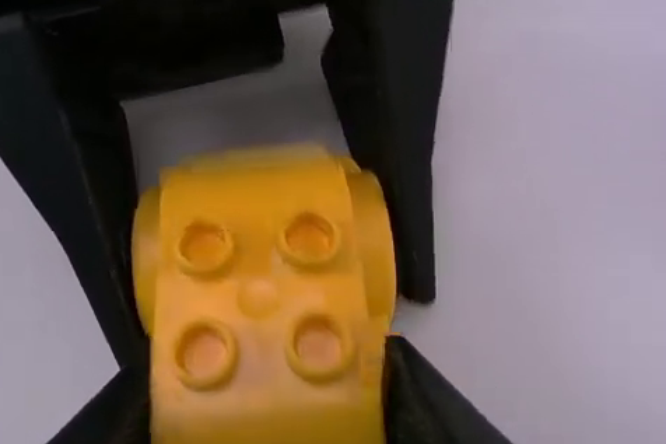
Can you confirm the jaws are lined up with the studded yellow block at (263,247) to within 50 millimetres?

Yes

